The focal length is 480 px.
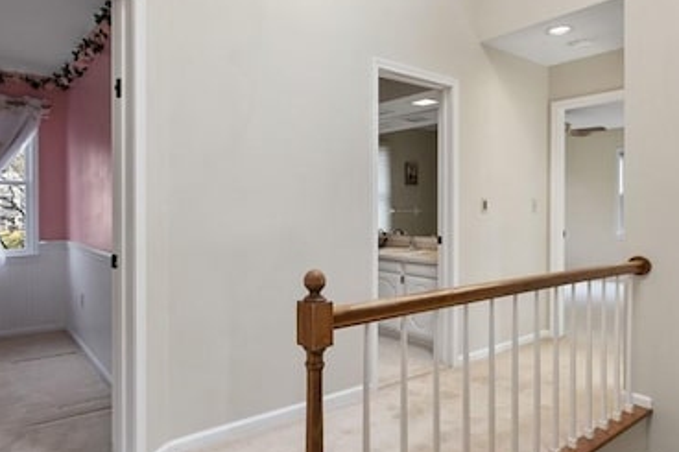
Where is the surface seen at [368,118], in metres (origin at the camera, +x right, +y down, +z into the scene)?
(0.16, -0.64, 2.90)

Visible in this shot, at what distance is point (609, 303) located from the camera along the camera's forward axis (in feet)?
18.8

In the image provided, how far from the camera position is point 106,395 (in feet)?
9.15

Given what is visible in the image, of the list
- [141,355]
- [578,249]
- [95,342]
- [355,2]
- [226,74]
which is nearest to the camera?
[141,355]

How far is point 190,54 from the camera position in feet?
6.85

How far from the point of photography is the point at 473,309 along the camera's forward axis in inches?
143

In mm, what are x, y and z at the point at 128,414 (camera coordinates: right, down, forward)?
(-864, 764, 1868)

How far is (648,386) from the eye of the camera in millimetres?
2874

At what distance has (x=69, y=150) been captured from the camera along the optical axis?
14.3ft

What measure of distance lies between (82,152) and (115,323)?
2614 mm

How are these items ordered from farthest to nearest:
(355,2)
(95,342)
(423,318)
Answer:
(423,318), (95,342), (355,2)

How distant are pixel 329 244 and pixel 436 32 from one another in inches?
68.7

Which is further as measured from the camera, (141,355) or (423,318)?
(423,318)

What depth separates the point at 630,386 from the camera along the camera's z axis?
9.46 feet

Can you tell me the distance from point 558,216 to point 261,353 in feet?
9.90

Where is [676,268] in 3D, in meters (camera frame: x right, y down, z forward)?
(1.79, 0.23, 2.78)

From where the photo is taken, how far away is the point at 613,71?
3.97 metres

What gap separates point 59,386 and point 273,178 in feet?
6.50

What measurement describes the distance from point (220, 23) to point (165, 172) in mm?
777

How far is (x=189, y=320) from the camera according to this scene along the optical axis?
2.12 meters

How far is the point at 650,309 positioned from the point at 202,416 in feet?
8.16

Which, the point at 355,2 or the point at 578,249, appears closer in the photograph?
the point at 355,2

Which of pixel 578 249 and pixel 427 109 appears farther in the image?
pixel 578 249
